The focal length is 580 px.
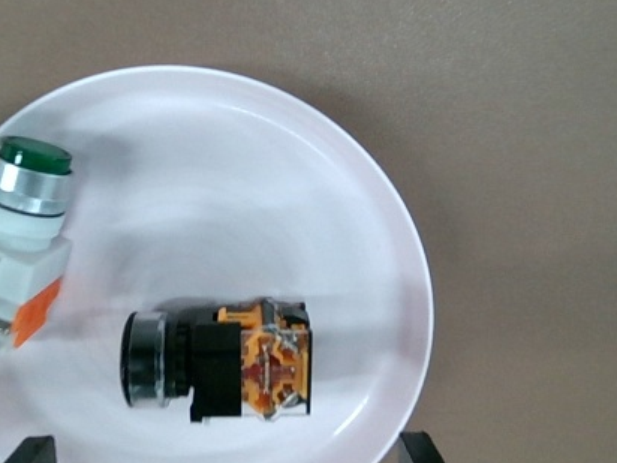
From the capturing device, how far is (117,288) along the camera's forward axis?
223 millimetres

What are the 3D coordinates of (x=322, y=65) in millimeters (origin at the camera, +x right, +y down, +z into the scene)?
(5, -59, 207)

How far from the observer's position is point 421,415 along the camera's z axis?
24.3 centimetres

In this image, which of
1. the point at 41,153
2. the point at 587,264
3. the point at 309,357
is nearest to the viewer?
the point at 41,153

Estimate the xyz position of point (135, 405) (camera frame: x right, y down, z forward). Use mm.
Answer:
(-61, 62, 200)

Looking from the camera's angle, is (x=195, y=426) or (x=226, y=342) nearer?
(x=226, y=342)

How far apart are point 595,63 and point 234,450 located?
20.3 cm

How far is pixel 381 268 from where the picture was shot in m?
0.220

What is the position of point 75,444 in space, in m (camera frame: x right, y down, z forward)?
(-0.098, 0.089, 0.235)

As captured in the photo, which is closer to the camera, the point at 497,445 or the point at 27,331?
the point at 27,331

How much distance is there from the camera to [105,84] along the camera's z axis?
190 mm

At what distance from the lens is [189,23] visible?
0.202 m

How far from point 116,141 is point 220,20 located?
5.7cm

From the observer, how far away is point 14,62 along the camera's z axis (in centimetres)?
20.2

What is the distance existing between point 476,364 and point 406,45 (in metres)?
0.128

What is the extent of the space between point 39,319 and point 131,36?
10.9 centimetres

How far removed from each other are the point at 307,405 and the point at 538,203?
0.114 metres

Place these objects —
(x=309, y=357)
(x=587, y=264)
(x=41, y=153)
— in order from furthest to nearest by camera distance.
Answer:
(x=587, y=264), (x=309, y=357), (x=41, y=153)

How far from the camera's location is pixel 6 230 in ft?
0.603

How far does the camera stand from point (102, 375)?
23.0 centimetres

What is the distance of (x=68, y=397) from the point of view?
231mm

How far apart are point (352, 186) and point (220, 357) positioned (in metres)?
0.077

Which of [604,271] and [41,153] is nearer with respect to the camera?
[41,153]
